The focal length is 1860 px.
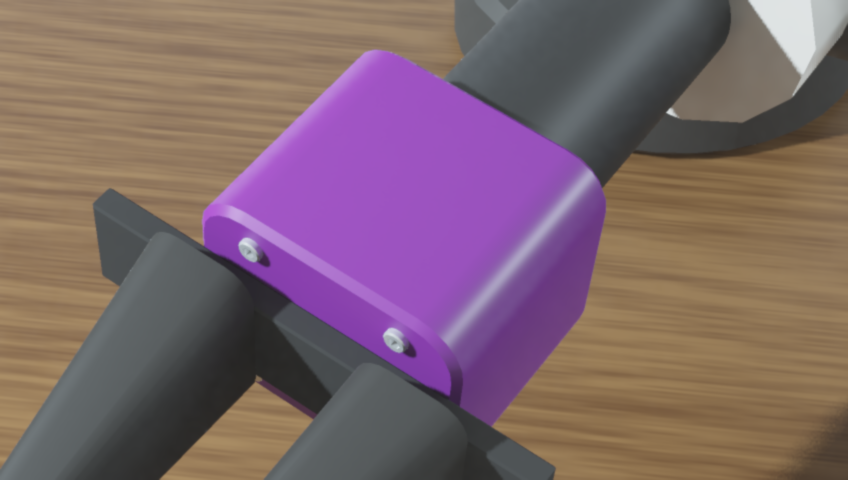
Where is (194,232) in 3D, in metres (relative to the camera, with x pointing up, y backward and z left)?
(0.002, -0.555, 0.069)

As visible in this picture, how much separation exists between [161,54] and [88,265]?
0.337 ft

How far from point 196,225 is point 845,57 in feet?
0.662

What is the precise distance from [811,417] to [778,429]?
0.42 inches

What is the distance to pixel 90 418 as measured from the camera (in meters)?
0.335

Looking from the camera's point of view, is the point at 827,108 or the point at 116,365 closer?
the point at 116,365

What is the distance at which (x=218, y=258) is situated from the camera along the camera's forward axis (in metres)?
0.362

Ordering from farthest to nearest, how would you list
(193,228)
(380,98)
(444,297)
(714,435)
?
(193,228) → (714,435) → (380,98) → (444,297)

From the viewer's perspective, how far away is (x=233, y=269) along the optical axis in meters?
0.360

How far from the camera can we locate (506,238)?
349mm

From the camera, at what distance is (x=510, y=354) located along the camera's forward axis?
36.1cm

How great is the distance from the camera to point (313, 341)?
351 millimetres

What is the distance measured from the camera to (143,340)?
34.3cm

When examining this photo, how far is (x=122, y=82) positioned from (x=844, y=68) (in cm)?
23.3

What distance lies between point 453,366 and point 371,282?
0.022m

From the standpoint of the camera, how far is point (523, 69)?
15.14 inches

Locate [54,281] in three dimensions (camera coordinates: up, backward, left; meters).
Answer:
(-0.012, -0.538, 0.107)

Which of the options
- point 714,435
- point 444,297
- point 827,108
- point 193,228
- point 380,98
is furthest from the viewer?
point 827,108

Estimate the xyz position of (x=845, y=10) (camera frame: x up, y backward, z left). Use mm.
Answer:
(52, -422, -96)

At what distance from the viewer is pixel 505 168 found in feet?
1.177

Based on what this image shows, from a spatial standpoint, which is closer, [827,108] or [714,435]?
[714,435]
